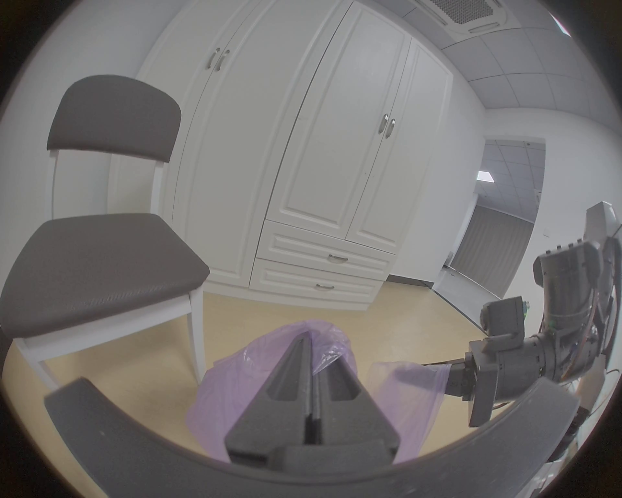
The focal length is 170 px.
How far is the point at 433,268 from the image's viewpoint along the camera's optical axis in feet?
6.569

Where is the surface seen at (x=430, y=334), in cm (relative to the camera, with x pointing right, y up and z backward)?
(91.1, -64.5, -102.1)

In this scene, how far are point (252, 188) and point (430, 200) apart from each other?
1.794 meters

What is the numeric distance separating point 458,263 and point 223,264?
682.3 centimetres

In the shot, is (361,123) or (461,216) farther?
(461,216)

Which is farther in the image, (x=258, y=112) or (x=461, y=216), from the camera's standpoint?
(x=461, y=216)

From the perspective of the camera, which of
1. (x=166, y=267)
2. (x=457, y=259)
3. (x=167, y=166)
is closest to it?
(x=166, y=267)

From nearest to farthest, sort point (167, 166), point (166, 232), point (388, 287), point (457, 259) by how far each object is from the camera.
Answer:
point (166, 232)
point (167, 166)
point (388, 287)
point (457, 259)

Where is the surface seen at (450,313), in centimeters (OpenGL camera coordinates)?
(159.7, -72.2, -150.0)

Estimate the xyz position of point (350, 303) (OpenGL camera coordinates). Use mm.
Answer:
(251, -344, -1026)

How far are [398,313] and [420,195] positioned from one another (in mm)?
915

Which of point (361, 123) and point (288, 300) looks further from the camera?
point (288, 300)

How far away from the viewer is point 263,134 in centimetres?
56.0

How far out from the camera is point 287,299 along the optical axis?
902 mm

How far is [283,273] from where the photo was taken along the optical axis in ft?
2.700

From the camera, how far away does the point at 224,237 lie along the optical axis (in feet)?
2.236

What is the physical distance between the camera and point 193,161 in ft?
1.738

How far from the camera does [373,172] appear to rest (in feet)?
2.393

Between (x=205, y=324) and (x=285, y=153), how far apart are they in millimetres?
777

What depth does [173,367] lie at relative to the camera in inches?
14.77

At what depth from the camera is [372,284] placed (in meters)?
1.005

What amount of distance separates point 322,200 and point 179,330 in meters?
0.806

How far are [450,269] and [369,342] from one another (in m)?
5.934
